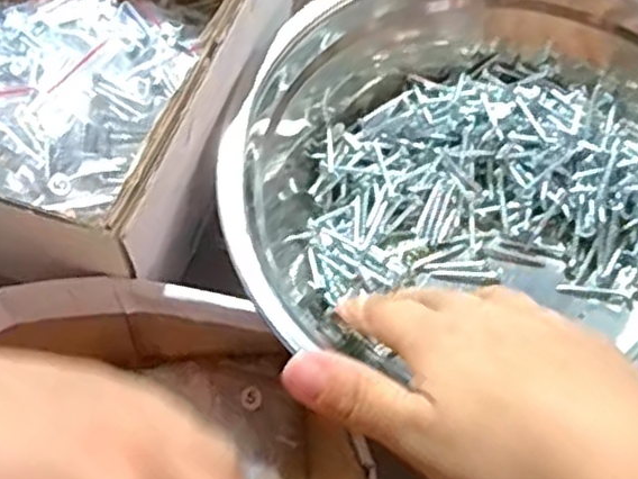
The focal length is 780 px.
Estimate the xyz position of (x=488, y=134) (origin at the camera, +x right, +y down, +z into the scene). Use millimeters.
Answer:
(84, -53, 408)

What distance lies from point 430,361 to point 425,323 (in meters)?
0.02

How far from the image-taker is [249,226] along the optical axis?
1.128 feet

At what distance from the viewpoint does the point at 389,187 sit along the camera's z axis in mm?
406

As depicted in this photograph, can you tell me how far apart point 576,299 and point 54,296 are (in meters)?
0.25

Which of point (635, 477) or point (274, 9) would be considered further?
point (274, 9)

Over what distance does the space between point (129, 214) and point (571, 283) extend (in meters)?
0.23

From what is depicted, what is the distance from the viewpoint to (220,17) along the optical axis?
0.34 m

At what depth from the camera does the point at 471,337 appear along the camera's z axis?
0.919 feet

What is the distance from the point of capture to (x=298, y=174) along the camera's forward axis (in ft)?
1.37

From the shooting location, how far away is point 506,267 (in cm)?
40.0

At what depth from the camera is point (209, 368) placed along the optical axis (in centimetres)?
36.5

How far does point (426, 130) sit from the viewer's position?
0.41 meters

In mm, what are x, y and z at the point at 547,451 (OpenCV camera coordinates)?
(69, 65, 245)

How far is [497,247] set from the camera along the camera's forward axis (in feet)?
1.33

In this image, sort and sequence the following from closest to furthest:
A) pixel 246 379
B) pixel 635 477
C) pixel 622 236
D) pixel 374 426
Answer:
pixel 635 477
pixel 374 426
pixel 246 379
pixel 622 236

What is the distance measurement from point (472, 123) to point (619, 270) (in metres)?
0.10

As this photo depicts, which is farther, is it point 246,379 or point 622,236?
point 622,236

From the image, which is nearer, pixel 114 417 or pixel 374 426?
pixel 114 417

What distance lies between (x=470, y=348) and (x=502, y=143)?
162mm

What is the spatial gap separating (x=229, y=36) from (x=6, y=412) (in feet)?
0.62

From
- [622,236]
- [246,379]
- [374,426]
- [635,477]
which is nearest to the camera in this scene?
[635,477]

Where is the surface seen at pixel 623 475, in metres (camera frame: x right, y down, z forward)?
(0.088, 0.069, 0.236)
